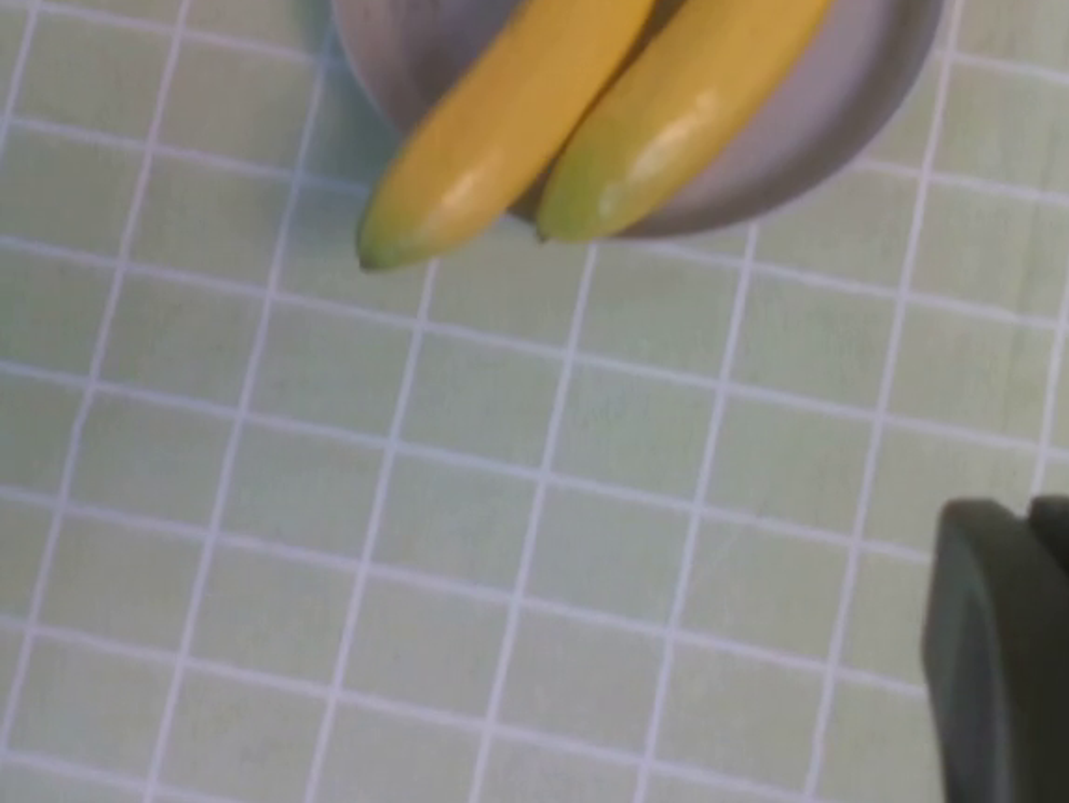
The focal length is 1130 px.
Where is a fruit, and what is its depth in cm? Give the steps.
Location: (734, 40)
Edge pixels: (655, 38), (754, 110)
Span in the image = √((754 − 655)² + (110 − 38)²) = 122 px
Physical span ≈ 3.4 cm
Depth = focal length × physical span ÷ span in the image = 1130 × 3.4 ÷ 122 = 31.5 cm
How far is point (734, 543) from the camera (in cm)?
34.7
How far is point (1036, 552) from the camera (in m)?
0.104
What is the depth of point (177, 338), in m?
0.356
